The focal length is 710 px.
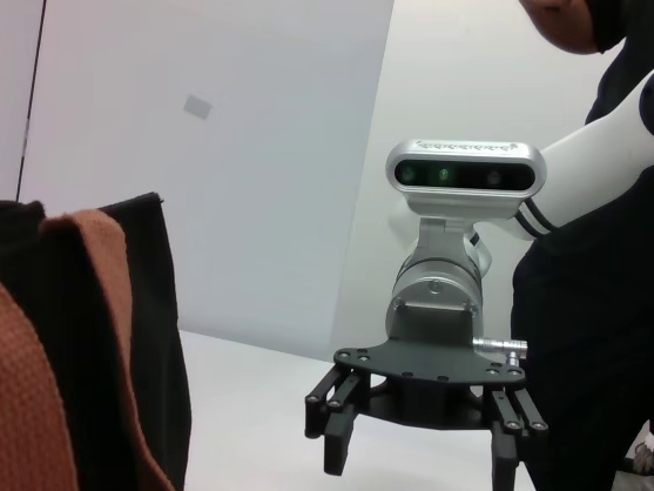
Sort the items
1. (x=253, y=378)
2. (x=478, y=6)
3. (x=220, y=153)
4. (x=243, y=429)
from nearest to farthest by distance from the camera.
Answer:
(x=243, y=429) < (x=253, y=378) < (x=220, y=153) < (x=478, y=6)

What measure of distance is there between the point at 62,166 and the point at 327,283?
0.353 m

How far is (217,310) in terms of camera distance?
2.873 ft

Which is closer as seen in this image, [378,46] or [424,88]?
[378,46]

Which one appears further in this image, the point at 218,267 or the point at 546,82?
the point at 546,82

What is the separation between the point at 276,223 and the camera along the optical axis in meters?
0.861

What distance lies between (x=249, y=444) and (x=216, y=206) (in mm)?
370

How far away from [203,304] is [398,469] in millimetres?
385

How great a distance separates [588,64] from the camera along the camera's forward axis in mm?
1749

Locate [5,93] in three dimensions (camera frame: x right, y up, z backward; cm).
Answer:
(-36.9, 17.5, -81.9)

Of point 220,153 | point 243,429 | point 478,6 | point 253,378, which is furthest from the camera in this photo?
point 478,6

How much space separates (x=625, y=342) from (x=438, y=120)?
1000 mm

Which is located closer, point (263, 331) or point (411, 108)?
point (263, 331)

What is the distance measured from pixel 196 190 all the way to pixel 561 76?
3.935 ft

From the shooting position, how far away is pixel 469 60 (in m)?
1.753

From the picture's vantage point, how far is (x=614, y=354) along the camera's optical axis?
0.878 meters

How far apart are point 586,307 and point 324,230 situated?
1.084 ft

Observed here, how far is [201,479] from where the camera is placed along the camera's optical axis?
0.489 m

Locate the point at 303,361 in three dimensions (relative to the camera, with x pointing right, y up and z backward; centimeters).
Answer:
(-2.7, -13.4, -82.5)

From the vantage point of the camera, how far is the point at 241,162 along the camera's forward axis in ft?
2.806

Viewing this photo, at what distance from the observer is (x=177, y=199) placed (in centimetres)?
86.3

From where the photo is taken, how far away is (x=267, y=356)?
0.815m

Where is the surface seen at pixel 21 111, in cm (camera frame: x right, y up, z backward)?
(-36.7, 16.2, -85.9)
